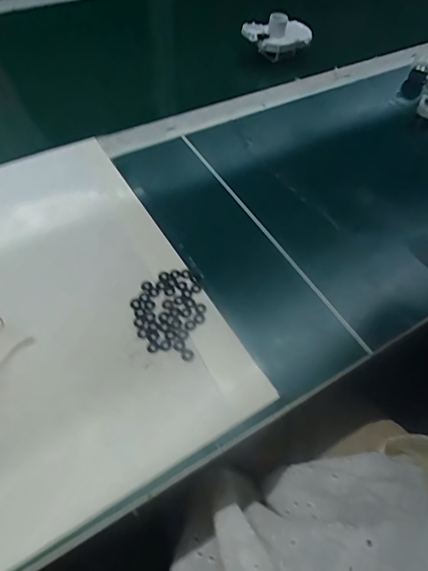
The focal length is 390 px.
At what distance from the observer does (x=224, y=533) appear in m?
0.335

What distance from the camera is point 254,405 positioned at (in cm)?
31.4

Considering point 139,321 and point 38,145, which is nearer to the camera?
point 139,321

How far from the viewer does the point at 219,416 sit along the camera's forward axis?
0.310 metres

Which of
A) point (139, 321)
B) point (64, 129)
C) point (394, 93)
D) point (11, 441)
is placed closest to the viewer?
point (11, 441)

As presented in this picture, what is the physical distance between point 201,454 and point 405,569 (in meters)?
0.140

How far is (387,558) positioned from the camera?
0.228 metres

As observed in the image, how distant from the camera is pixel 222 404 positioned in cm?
31.5

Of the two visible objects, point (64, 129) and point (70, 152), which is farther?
point (64, 129)

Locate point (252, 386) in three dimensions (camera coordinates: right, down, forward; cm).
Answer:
(3.2, 8.4, 32.2)

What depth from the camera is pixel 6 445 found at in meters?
0.286

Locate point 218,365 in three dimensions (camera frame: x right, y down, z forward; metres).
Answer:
(0.004, 0.068, 0.329)

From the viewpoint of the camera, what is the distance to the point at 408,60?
635 millimetres

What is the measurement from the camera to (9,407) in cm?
29.6

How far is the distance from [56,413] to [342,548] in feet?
0.730

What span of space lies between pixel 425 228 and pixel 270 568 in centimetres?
66.9

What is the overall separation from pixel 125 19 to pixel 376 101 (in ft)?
1.862

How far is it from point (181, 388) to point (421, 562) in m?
0.188

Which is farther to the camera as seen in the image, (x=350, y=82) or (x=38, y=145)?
(x=350, y=82)

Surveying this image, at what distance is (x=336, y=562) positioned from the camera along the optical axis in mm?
247

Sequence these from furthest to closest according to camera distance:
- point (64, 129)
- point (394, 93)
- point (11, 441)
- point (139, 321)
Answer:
point (64, 129) > point (394, 93) > point (139, 321) > point (11, 441)

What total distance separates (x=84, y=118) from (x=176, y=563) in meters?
1.076

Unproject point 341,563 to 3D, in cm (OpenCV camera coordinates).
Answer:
(8.0, 17.5, 24.4)
